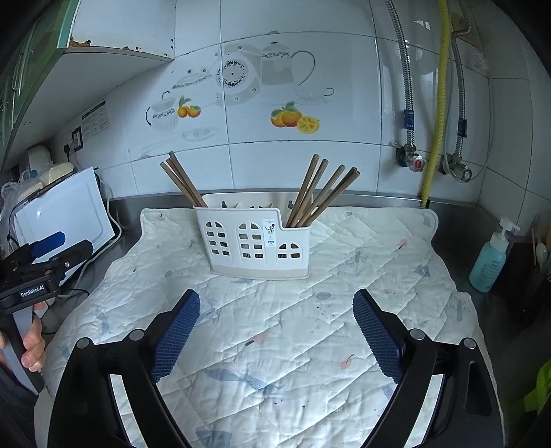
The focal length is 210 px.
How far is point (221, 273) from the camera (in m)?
0.402
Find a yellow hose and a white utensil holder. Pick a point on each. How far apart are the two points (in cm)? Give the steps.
Yellow hose: pixel (427, 187), depth ≈ 38.3 cm
White utensil holder: pixel (247, 243), depth ≈ 35.1 cm
Gap across the image ≈ 41.1 cm
Depth gap = 38.3 − 35.1 = 3.2 cm
Straight-line distance = √(gap across the image² + depth gap²) = √(41.1² + 3.2²) = 41.2 cm
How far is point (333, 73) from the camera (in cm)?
32.3
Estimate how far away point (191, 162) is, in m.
0.475
